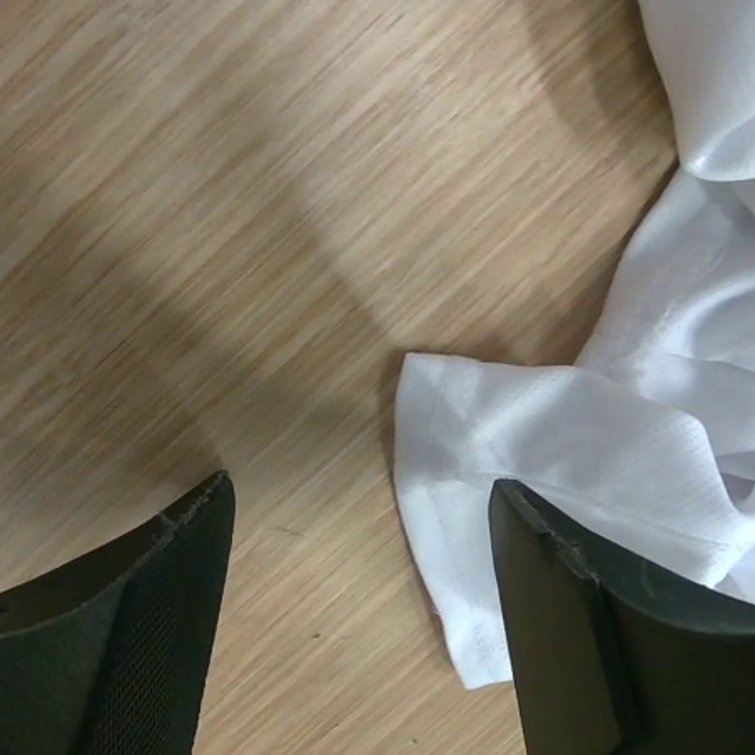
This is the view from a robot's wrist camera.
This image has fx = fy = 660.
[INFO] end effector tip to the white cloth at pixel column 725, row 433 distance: 8.9 cm
